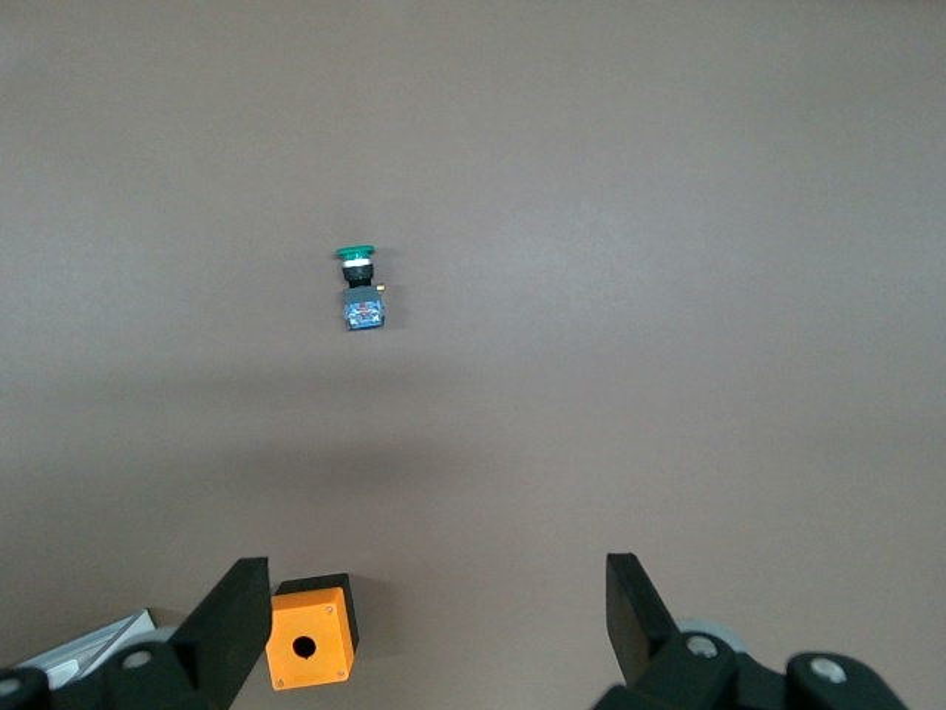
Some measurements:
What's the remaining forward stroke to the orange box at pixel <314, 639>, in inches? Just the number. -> 13.6
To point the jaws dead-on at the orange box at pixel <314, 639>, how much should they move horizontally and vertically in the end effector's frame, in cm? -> left: 13.9; down: 24.8
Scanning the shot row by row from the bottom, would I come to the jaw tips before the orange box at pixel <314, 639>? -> no
